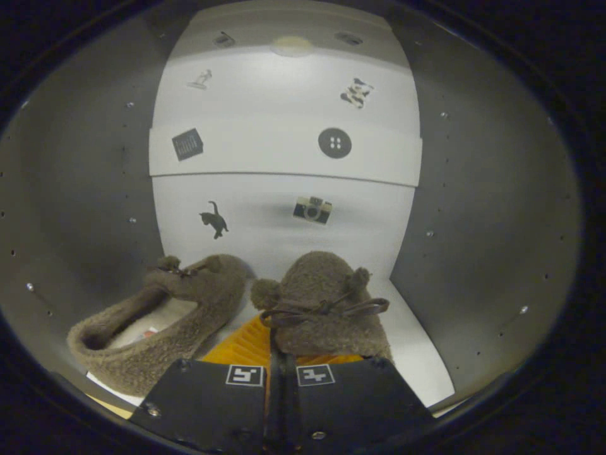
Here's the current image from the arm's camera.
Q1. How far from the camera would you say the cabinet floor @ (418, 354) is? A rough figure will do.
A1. about 6 in

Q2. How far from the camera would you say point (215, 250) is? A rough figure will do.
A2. about 10 in

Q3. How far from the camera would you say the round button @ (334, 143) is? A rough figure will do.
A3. about 8 in

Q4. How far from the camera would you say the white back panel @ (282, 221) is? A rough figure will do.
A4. about 10 in

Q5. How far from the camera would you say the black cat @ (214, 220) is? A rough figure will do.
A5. about 9 in

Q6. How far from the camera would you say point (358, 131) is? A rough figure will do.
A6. about 8 in

